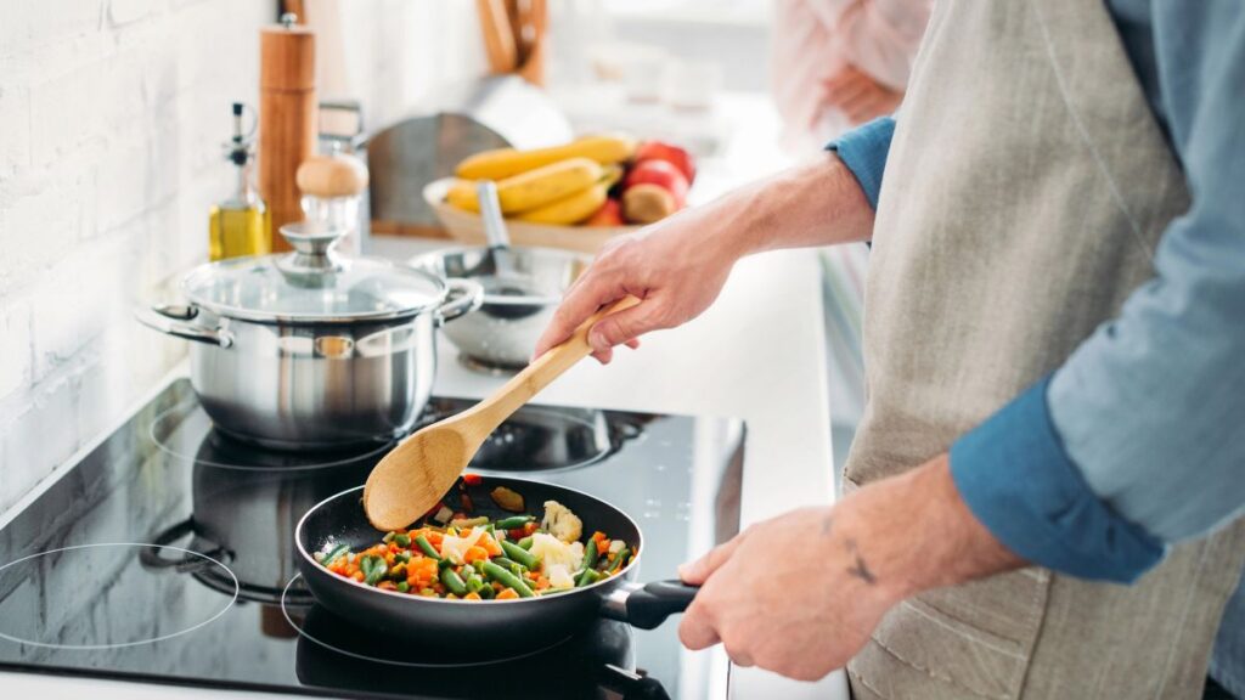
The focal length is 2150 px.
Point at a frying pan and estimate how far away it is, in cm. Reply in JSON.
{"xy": [488, 615], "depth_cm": 140.2}
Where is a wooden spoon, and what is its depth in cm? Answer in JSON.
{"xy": [463, 436], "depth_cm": 155.8}
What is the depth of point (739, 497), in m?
1.75
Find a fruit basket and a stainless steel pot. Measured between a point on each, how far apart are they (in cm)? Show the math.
Fruit basket: at (568, 191), depth ≈ 241.1 cm
Stainless steel pot: at (313, 342), depth ≈ 172.5 cm
Gap in the image plane ≈ 25.4 cm
Depth gap = 241.1 − 172.5 = 68.6 cm
Distance = √(gap in the image plane² + depth gap²) = √(25.4² + 68.6²) = 73.2 cm
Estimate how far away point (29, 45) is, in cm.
164.1
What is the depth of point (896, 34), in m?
2.60
